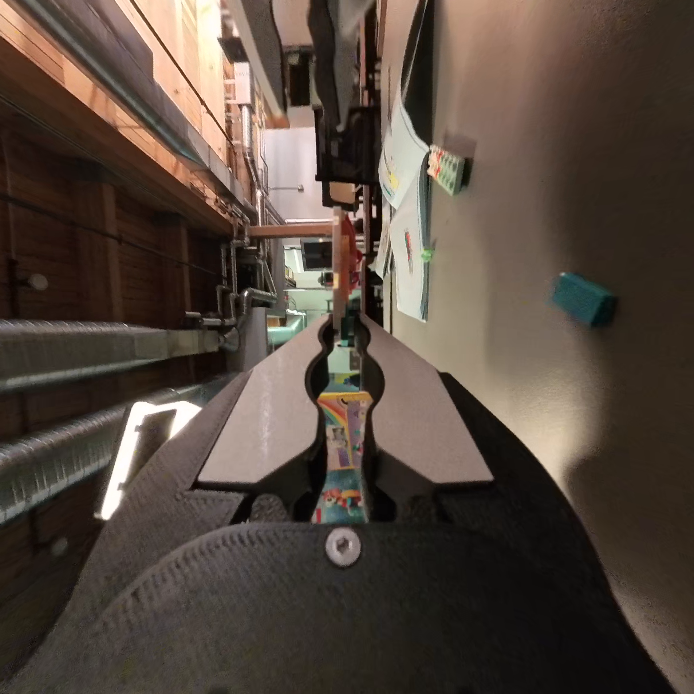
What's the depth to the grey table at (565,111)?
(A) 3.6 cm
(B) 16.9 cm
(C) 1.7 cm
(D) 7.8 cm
(D)
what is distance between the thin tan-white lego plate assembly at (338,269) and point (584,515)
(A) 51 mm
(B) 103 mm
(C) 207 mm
(B)
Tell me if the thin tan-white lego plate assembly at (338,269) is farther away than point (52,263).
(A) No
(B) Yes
(A)
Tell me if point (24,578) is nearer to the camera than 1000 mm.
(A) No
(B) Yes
(A)
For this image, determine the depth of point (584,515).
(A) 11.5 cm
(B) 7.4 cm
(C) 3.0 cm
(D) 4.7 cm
(B)
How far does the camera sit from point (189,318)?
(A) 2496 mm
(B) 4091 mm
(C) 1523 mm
(B)
